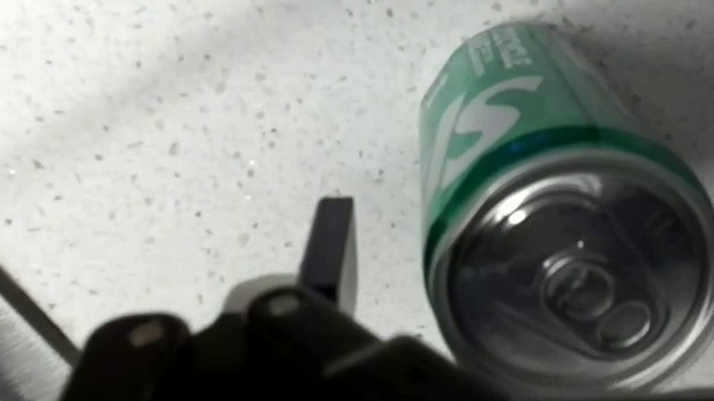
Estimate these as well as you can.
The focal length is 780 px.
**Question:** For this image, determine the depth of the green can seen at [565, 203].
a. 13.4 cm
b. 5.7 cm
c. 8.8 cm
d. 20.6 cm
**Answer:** a

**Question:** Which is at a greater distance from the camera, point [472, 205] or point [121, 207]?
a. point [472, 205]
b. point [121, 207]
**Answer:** b

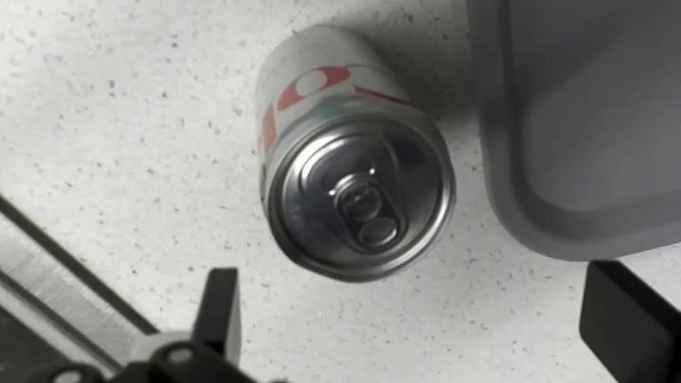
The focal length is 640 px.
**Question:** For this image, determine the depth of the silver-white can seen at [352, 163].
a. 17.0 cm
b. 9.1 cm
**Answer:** a

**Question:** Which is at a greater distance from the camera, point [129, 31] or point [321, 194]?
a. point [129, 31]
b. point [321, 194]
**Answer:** a

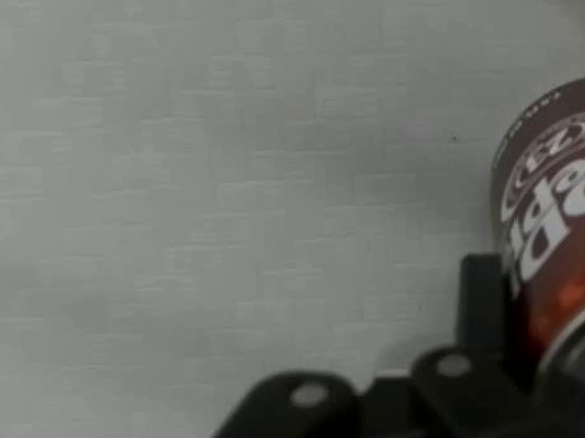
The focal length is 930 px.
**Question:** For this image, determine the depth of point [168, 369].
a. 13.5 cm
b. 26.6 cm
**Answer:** b

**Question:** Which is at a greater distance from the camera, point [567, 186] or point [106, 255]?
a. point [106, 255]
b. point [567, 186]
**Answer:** a

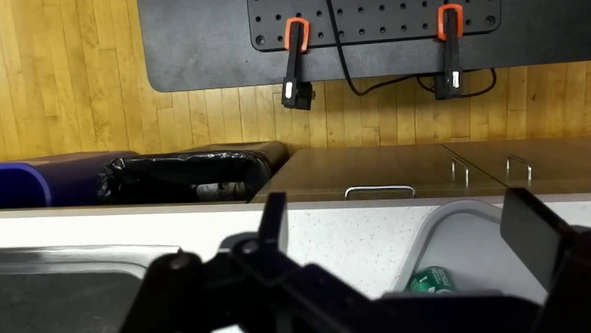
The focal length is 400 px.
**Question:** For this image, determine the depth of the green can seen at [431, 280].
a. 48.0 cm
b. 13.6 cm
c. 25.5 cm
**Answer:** a

